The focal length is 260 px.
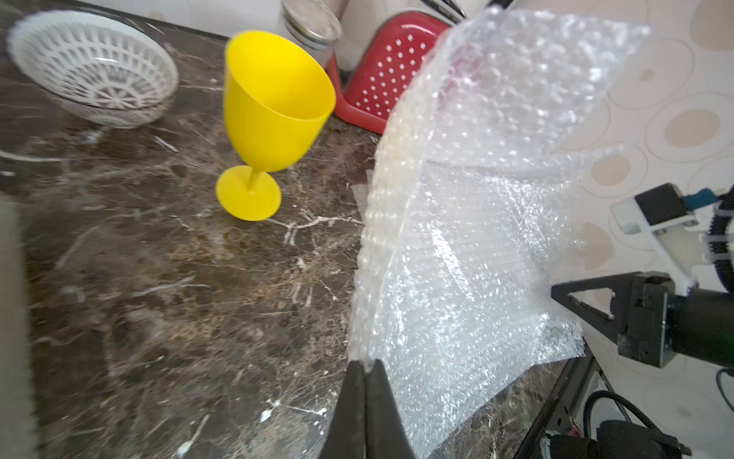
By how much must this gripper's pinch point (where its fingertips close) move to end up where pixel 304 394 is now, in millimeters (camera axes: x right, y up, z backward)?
(-61, -110, -171)

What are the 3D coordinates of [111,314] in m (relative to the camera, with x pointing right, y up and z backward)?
(-0.213, -0.068, -0.217)

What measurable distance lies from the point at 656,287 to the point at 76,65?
22.78 inches

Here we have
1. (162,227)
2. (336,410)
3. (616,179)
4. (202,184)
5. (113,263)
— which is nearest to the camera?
(336,410)

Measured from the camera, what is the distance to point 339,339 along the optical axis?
308 millimetres

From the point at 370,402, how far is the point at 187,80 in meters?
0.429

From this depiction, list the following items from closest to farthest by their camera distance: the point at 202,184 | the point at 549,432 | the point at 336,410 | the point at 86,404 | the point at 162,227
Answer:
the point at 336,410 < the point at 86,404 < the point at 162,227 < the point at 202,184 < the point at 549,432

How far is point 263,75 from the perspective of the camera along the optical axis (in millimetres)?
222

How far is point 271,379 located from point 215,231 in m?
0.159

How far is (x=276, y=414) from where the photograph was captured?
9.74 inches

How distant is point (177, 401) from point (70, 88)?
0.975 ft

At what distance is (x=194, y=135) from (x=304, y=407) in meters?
0.322

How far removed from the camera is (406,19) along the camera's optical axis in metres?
0.350

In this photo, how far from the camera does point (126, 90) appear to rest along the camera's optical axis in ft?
0.932

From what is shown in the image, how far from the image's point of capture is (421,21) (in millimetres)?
356

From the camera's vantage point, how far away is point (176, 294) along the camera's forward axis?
24.5 centimetres

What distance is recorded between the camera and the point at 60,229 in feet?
0.729

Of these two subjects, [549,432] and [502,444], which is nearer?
[502,444]

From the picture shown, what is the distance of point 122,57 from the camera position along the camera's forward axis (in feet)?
0.916

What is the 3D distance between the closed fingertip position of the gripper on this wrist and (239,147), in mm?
205

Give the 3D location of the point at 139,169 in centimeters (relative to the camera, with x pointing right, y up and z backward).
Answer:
(-23.8, 6.0, -27.3)

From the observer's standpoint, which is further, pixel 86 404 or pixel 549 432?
pixel 549 432

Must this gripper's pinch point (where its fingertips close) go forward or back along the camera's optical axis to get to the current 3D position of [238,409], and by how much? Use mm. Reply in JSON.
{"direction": "forward", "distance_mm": 139}

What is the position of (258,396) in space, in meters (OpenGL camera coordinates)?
(-0.100, -0.150, -0.246)

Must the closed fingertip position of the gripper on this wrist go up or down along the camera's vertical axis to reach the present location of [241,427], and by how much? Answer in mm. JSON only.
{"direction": "down", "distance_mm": 116}

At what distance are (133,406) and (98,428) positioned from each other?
21mm
